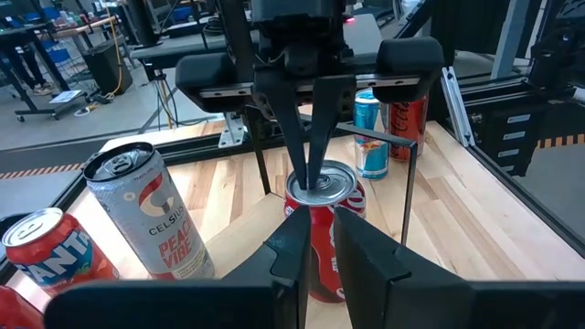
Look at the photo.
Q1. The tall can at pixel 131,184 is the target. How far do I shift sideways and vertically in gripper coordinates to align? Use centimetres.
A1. left by 13.3 cm, down by 3.1 cm

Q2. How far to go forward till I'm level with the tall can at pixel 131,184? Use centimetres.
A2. 10.5 cm

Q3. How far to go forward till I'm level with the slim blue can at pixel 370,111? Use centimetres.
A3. 31.8 cm

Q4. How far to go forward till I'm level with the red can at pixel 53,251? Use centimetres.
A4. 15.8 cm

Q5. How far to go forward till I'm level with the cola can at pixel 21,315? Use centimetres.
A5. 5.3 cm

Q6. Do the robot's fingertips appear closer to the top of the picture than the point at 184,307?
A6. yes

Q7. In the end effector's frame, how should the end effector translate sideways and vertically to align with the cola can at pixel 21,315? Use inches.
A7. left by 7.6 in, down by 4.1 in

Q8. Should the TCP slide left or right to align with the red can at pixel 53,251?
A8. left

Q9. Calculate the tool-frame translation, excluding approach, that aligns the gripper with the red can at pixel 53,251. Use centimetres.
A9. left by 26.1 cm, down by 13.1 cm

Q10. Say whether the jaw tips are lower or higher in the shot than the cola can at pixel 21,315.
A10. higher

